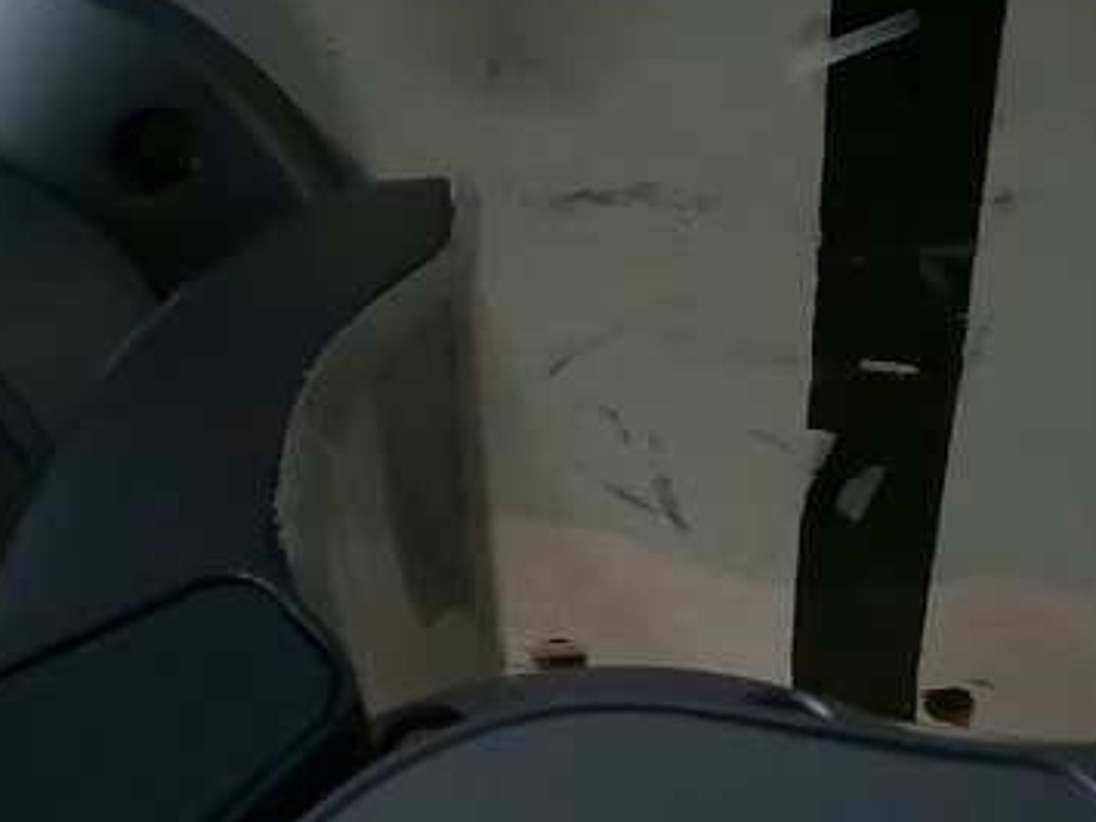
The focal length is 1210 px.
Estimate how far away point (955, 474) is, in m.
0.18
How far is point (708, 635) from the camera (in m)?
0.20
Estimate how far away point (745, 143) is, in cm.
16.2
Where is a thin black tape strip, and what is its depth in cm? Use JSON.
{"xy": [909, 214], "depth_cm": 16.0}
